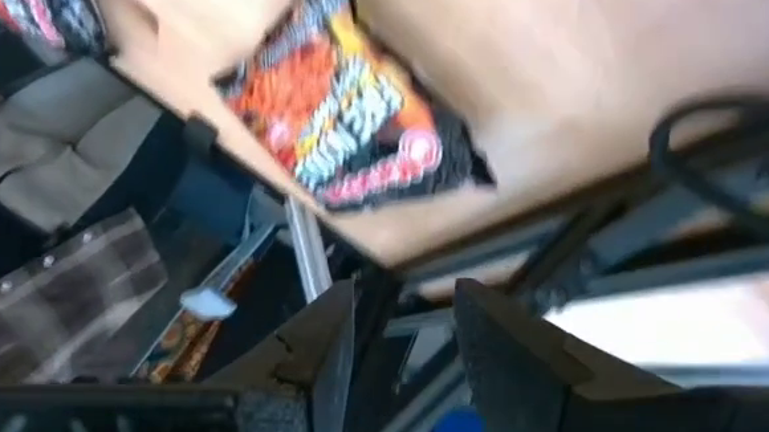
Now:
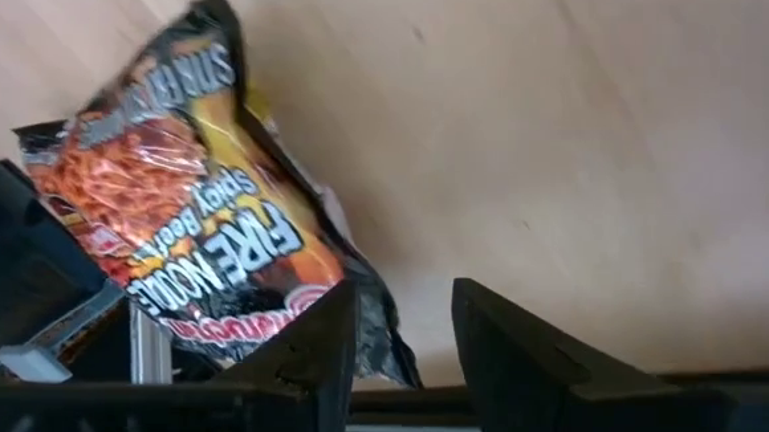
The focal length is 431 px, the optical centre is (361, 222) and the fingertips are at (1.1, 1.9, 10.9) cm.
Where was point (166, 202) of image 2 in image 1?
[316, 92]
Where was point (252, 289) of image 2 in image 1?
[376, 144]
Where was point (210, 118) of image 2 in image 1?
[340, 26]
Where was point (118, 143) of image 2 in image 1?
[286, 59]
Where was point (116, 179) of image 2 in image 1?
[285, 85]
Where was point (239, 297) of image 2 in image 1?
[368, 151]
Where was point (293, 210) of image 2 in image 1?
[394, 73]
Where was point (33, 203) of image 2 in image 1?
[213, 144]
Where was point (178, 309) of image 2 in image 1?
[329, 174]
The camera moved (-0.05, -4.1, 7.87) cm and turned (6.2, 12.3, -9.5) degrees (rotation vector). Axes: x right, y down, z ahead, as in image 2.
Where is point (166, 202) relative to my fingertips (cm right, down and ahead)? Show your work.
Match in image 1: (316, 92)
Lens distortion: small
With the camera's turn undone = (316, 92) rotated by (-6.2, -12.3, 9.5) degrees = (241, 124)
Shift in y = 124 - 202 = -78 px
Pixels from centre = 124 - 222 = -98 px
Depth = (focal length × move down - pixels from centre × move ahead) / shift = (431 × (-4.1) - (-98) × 7.87) / (-78) = (-1767.1 - (-771.26)) / (-78) = -995.84 / (-78) = 12.8 cm
Right of the camera = (x - centre x) × depth / focal length = (166 - 361) × 12.8 / 431 = -5.8 cm
Down from the camera = (y - centre y) × depth / focal length = (202 - 222) × 12.8 / 431 = -0.6 cm
From the fingertips = (right, down, depth) - fingertips = (-5.8, -0.6, 12.8) - (1.1, 1.9, 10.9) = (-6.9, -2.5, 1.9) cm
Between the fingers? no
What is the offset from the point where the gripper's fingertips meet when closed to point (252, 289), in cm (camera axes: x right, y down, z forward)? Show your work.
Match in image 1: (376, 144)
Lens distortion: small
With the camera's turn undone = (376, 144) rotated by (-6.2, -12.3, 9.5) degrees = (292, 187)
Shift in y = 187 - 289 = -102 px
Pixels from centre = 187 - 222 = -35 px
Depth = (focal length × move down - pixels from centre × move ahead) / shift = (431 × (-4.1) - (-35) × 7.87) / (-102) = (-1767.1 - (-275.45)) / (-102) = -1491.65 / (-102) = 14.6 cm
Right of the camera = (x - centre x) × depth / focal length = (252 - 361) × 14.6 / 431 = -3.7 cm
Down from the camera = (y - centre y) × depth / focal length = (289 - 222) × 14.6 / 431 = 2.3 cm
From the fingertips = (right, down, depth) - fingertips = (-3.7, 2.3, 14.6) - (1.1, 1.9, 10.9) = (-4.8, 0.4, 3.7) cm
Between the fingers? no
